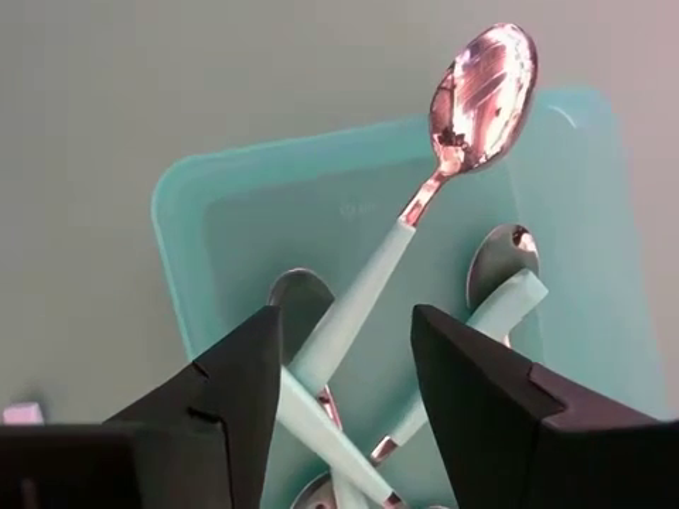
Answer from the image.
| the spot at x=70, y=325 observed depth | 22 cm. |
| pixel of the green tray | x=183, y=212 |
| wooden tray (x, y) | Not in the image. |
